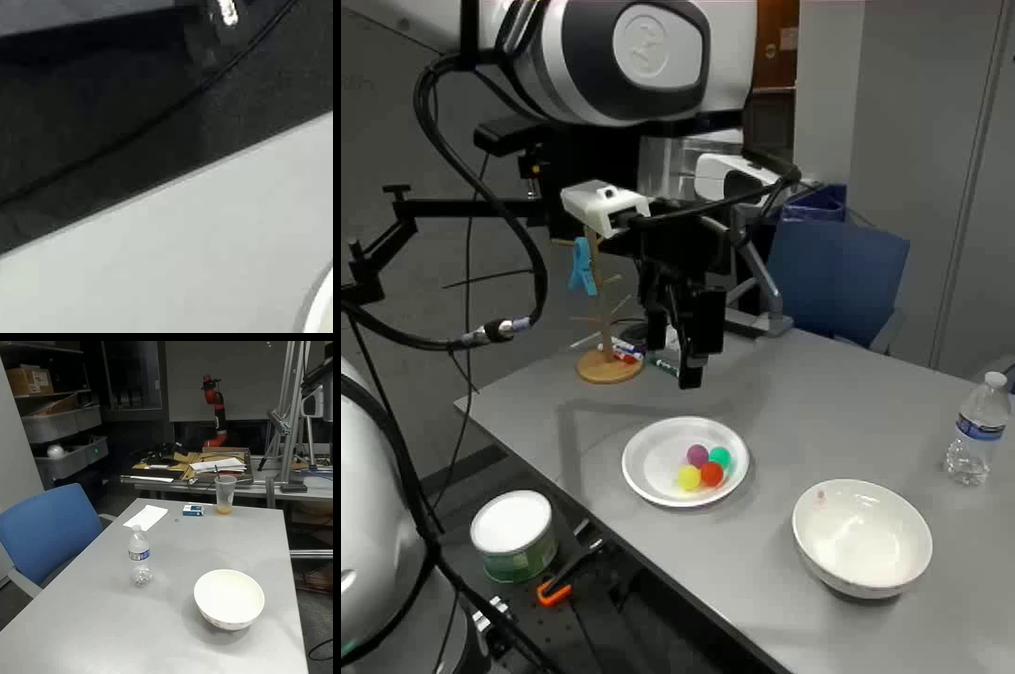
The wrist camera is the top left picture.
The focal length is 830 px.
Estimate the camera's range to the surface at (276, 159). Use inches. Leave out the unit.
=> 20.8
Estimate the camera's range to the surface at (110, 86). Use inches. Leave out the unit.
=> 50.4
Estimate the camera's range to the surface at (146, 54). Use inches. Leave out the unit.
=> 50.5
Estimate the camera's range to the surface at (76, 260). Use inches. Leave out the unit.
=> 20.5
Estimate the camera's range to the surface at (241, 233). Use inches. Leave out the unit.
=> 20.8
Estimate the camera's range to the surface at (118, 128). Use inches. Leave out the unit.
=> 50.6
